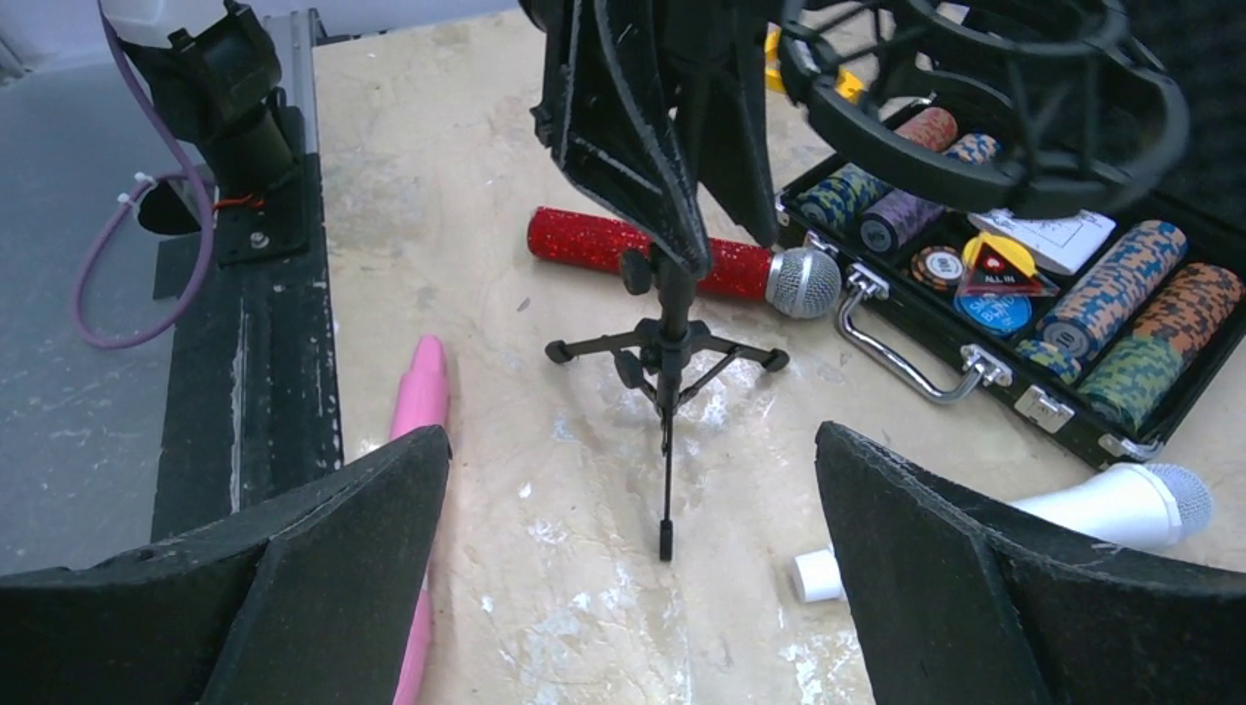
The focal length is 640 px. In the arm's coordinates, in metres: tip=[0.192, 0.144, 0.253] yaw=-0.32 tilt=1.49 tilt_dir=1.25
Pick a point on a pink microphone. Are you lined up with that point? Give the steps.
Pink microphone: pixel (422, 404)
Spot straight below the gripper: (636, 693)
Gap right in the picture ~ -0.134 m
Gap up in the picture ~ 0.159 m
Picture right, in the arm's axes = (cos(yaw), sin(yaw)) = (cos(-0.32), sin(-0.32)) = (0.949, -0.315)
Picture up, in the arm's axes = (-sin(yaw), cos(yaw)) = (0.315, 0.949)
Move = gap right * picture right + gap up * picture up = -0.134 * (0.949, -0.315) + 0.159 * (0.315, 0.949) = (-0.077, 0.193) m
Goal = tip + move = (0.192, 0.144) + (-0.077, 0.193) = (0.115, 0.337) m
Distance to move = sqrt((-0.077)**2 + 0.193**2) = 0.208 m
Lined up (within 0.02 m)? 0.208 >= 0.02, so no
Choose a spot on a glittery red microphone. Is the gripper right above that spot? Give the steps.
Glittery red microphone: pixel (789, 278)
Spot straight below the gripper: (636, 693)
Gap right in the picture ~ 0.107 m
Gap up in the picture ~ 0.245 m
Picture right, in the arm's axes = (cos(yaw), sin(yaw)) = (cos(-0.32), sin(-0.32)) = (0.949, -0.315)
Picture up, in the arm's axes = (-sin(yaw), cos(yaw)) = (0.315, 0.949)
Move = gap right * picture right + gap up * picture up = 0.107 * (0.949, -0.315) + 0.245 * (0.315, 0.949) = (0.179, 0.199) m
Goal = tip + move = (0.192, 0.144) + (0.179, 0.199) = (0.371, 0.343) m
Distance to move = sqrt(0.179**2 + 0.199**2) = 0.268 m
Lined up (within 0.02 m)? 0.268 >= 0.02, so no
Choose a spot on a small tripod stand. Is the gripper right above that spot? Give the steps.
Small tripod stand: pixel (667, 338)
Spot straight below the gripper: (636, 693)
Gap right in the picture ~ 0.019 m
Gap up in the picture ~ 0.150 m
Picture right, in the arm's axes = (cos(yaw), sin(yaw)) = (cos(-0.32), sin(-0.32)) = (0.949, -0.315)
Picture up, in the arm's axes = (-sin(yaw), cos(yaw)) = (0.315, 0.949)
Move = gap right * picture right + gap up * picture up = 0.019 * (0.949, -0.315) + 0.150 * (0.315, 0.949) = (0.065, 0.136) m
Goal = tip + move = (0.192, 0.144) + (0.065, 0.136) = (0.257, 0.280) m
Distance to move = sqrt(0.065**2 + 0.136**2) = 0.151 m
Lined up (within 0.02 m)? 0.151 >= 0.02, so no
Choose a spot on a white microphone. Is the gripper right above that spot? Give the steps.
White microphone: pixel (1139, 505)
Spot straight below the gripper: (636, 693)
Gap right in the picture ~ 0.274 m
Gap up in the picture ~ 0.079 m
Picture right, in the arm's axes = (cos(yaw), sin(yaw)) = (cos(-0.32), sin(-0.32)) = (0.949, -0.315)
Picture up, in the arm's axes = (-sin(yaw), cos(yaw)) = (0.315, 0.949)
Move = gap right * picture right + gap up * picture up = 0.274 * (0.949, -0.315) + 0.079 * (0.315, 0.949) = (0.285, -0.011) m
Goal = tip + move = (0.192, 0.144) + (0.285, -0.011) = (0.477, 0.133) m
Distance to move = sqrt(0.285**2 + (-0.011)**2) = 0.285 m
Lined up (within 0.02 m)? 0.285 >= 0.02, so no
